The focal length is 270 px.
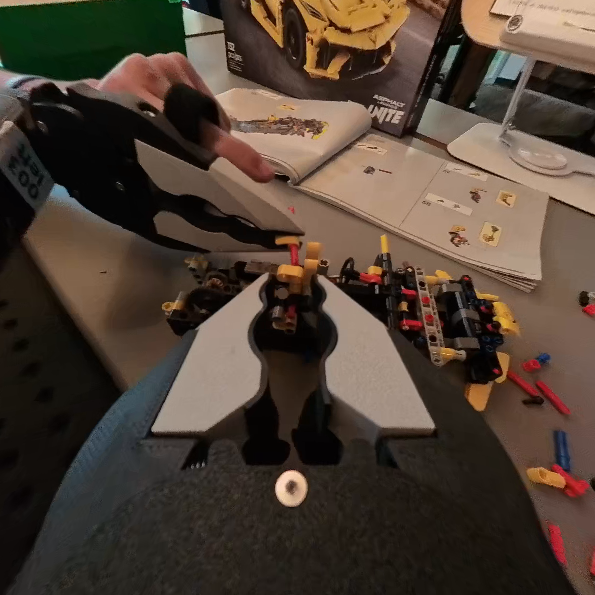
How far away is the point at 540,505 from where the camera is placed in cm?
14.9

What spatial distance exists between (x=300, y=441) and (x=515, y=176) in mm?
437

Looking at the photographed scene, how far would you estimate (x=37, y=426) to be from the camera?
139 mm

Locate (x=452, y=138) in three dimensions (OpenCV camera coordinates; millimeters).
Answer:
(244, -250, 430)

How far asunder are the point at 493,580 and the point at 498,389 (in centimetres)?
19.1

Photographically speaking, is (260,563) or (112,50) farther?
(112,50)

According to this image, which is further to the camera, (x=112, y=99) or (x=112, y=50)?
(x=112, y=50)

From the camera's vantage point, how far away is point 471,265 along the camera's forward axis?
0.26 m

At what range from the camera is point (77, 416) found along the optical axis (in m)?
0.14

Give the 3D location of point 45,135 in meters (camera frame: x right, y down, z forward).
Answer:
(-0.139, -0.089, 0.148)

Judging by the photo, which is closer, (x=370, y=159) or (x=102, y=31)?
(x=370, y=159)

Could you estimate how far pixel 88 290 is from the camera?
8.54 inches

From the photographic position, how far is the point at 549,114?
2296mm

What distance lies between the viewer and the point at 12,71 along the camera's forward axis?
0.35m

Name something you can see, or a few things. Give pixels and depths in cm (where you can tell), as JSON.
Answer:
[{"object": "green bin", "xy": [82, 32], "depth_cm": 38.4}, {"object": "open instruction booklet", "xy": [374, 193], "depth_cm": 31.8}, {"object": "yellow connector", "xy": [290, 272], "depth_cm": 15.0}, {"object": "clear stand", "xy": [514, 149]}]

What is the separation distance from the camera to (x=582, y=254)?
284 millimetres

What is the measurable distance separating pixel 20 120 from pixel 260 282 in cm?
15.9

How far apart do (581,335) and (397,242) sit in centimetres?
16.8
